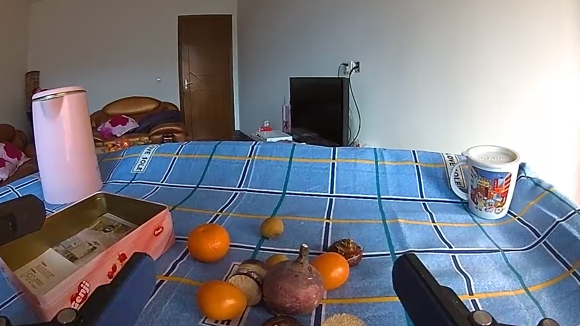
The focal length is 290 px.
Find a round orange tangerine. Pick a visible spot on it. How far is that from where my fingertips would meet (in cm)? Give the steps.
Where the fingertips would meet: at (275, 251), depth ≈ 12.9 cm
Round orange tangerine: at (208, 242), depth ≈ 28.7 cm
Ahead = object depth - fingertip depth = 28.7 - 12.9 = 15.8 cm
Right of the fingertips ≈ -6.9 cm
Down from the fingertips ≈ 3.6 cm
Total distance = √(ahead² + right² + down²) = √(15.8² + (-6.9)² + 3.6²) = 17.6 cm
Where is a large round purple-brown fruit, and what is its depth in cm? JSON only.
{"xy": [294, 289], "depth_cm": 20.3}
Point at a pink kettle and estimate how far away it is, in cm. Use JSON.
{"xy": [66, 144], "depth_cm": 41.9}
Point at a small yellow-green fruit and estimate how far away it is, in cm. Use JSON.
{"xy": [271, 226], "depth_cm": 33.9}
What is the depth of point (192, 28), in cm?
393.6
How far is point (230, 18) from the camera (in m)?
4.104
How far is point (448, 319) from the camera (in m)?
0.063
